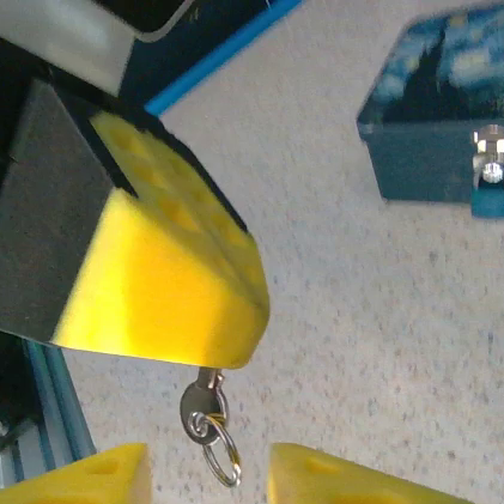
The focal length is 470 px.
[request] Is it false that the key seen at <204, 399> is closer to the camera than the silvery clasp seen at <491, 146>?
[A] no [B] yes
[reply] A
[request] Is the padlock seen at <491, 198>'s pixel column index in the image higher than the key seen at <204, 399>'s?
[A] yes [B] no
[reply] A
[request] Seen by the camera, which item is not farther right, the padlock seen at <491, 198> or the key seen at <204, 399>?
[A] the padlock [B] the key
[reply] B
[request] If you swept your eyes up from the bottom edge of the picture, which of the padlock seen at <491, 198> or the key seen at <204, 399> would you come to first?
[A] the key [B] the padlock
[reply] A
